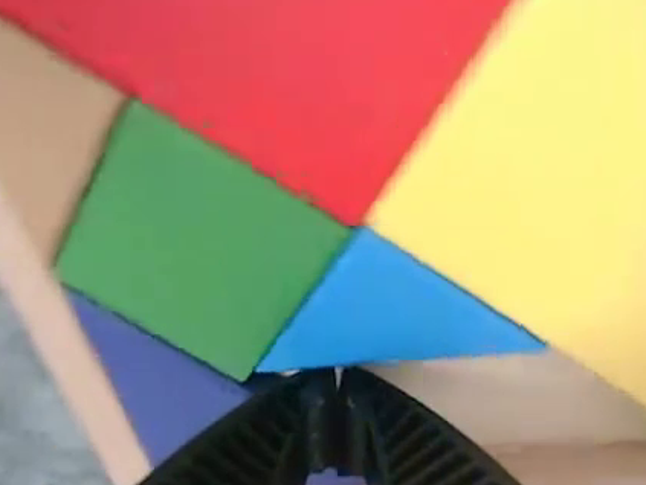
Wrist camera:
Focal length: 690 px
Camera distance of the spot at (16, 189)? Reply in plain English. The depth is 12.5 cm.
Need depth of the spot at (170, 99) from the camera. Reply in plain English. Somewhere near 11.0 cm.
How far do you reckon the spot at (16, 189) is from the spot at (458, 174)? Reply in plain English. They're about 7.6 cm apart.
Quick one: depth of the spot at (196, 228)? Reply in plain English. The depth is 12.1 cm.
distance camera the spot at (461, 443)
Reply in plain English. About 10.3 cm.
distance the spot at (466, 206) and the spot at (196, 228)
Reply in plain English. 4.6 cm or so.
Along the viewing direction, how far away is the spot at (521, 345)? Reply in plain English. It's about 12.2 cm away.
